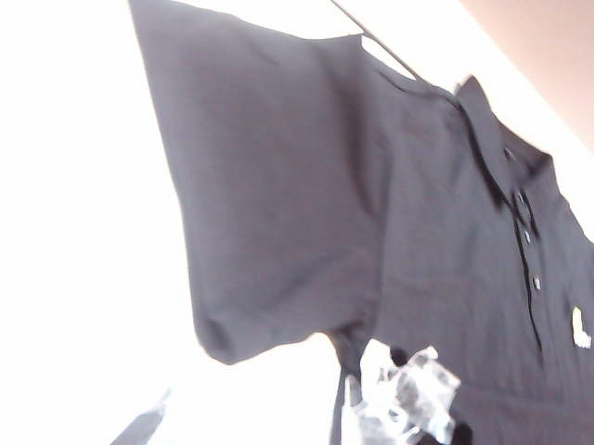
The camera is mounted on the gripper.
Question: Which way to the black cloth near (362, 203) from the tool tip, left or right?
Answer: right

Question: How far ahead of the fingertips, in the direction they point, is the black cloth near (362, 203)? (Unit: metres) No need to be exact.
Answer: about 0.15 m

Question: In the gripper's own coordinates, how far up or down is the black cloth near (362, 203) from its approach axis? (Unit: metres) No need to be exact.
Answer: down 0.03 m

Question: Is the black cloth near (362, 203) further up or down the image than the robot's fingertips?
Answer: up

